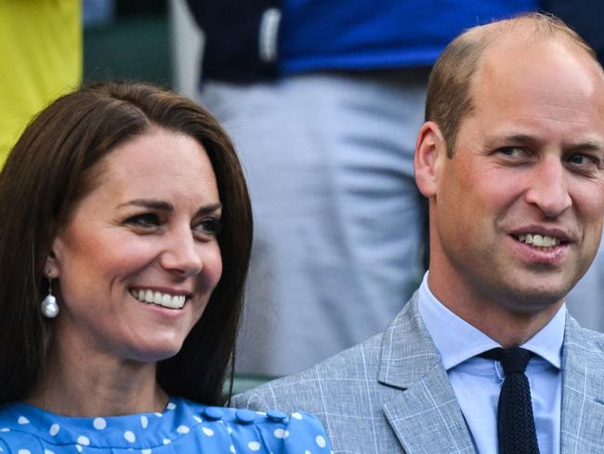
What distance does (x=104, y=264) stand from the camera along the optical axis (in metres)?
6.23

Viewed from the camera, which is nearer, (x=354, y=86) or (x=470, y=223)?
(x=470, y=223)

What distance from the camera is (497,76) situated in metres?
6.90

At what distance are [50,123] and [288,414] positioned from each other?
32.7 inches

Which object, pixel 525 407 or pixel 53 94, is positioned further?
pixel 53 94

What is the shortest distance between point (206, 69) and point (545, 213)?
7.44 feet

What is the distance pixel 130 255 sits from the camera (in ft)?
20.4

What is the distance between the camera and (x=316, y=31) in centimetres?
847

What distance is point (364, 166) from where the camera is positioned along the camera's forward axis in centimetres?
855

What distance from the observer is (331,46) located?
8.46m

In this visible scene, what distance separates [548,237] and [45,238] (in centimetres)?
107

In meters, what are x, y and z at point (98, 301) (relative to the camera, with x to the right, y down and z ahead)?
(-0.38, 0.14, 6.26)

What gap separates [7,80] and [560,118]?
169 cm

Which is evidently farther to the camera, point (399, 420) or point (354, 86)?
point (354, 86)

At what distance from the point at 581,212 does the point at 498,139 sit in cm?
22

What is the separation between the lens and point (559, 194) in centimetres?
669

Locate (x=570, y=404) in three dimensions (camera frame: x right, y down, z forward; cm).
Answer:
(54, 36, 680)

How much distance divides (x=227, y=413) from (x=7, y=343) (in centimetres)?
55

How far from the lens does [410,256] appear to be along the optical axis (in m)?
8.62

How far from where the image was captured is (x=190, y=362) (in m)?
6.83

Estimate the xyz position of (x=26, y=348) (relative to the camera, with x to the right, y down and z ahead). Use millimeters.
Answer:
(-515, 227, 6293)
